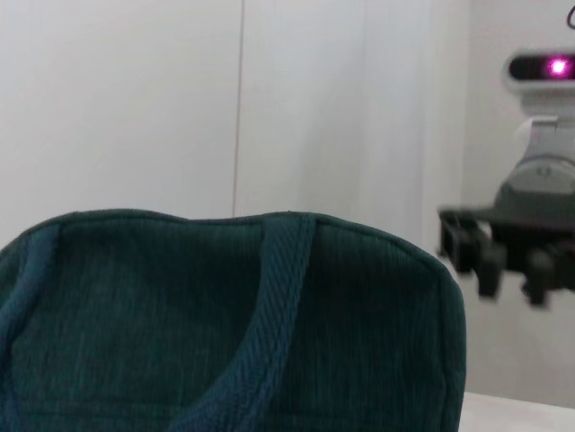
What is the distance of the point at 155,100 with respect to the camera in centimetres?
56.5

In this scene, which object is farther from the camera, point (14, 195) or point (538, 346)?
point (538, 346)

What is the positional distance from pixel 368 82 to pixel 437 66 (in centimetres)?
41.7

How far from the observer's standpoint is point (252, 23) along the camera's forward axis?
27.68 inches

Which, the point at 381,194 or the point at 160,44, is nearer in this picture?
the point at 160,44

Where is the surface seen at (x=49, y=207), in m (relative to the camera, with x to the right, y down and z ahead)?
(-0.196, -0.009, 0.468)

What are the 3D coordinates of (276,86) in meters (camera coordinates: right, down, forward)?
(-0.007, -0.180, 0.750)

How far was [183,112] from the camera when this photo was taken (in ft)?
1.964

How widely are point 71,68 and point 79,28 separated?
39mm

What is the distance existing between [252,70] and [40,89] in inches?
12.02

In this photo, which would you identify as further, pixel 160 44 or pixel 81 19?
pixel 160 44

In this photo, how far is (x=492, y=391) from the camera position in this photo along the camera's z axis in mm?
1464

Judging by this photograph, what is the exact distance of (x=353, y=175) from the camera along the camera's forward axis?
952 mm

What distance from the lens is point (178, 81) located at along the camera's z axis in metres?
0.591

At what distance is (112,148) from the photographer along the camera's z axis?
20.48 inches

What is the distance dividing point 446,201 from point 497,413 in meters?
0.740

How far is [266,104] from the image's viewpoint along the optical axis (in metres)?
0.730
